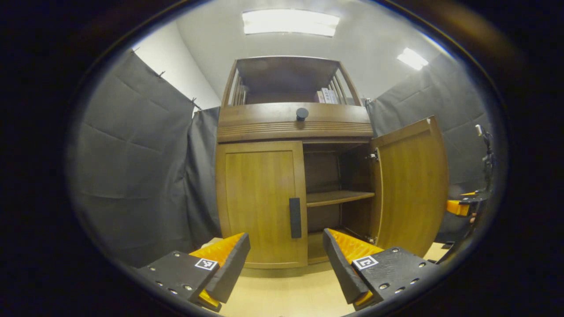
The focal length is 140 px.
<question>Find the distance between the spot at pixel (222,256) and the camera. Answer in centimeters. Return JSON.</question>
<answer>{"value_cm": 9.0}</answer>
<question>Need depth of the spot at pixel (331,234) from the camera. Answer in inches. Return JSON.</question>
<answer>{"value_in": 5.2}</answer>
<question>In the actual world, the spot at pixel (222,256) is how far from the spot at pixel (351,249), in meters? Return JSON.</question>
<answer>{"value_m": 0.116}</answer>
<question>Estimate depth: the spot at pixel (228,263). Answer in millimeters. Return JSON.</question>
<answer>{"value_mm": 80}</answer>
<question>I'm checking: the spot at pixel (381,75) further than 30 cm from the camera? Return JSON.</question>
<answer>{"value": true}</answer>
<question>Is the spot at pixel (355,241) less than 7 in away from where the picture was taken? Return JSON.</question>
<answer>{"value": true}</answer>
